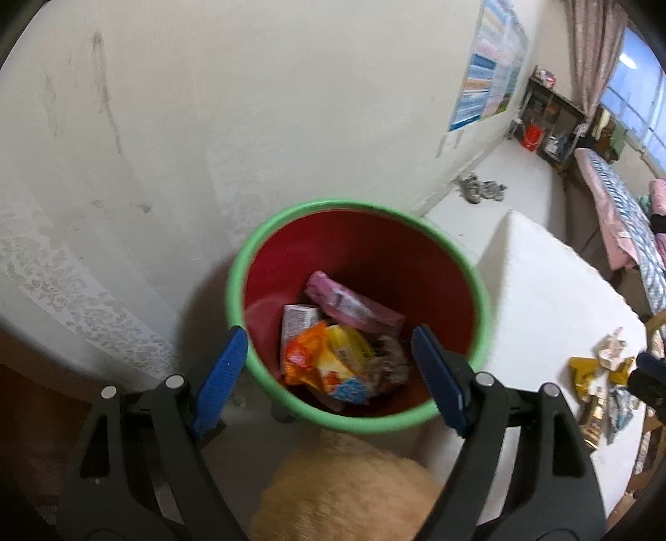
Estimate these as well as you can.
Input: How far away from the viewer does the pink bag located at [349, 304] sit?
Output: Approx. 359 mm
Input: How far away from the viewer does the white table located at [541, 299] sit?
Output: Approx. 263 mm
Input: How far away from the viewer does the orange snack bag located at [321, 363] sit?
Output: Approx. 304 mm
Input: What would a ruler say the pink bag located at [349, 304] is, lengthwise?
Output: Approx. 154 mm
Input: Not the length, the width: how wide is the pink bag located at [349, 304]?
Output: Approx. 49 mm
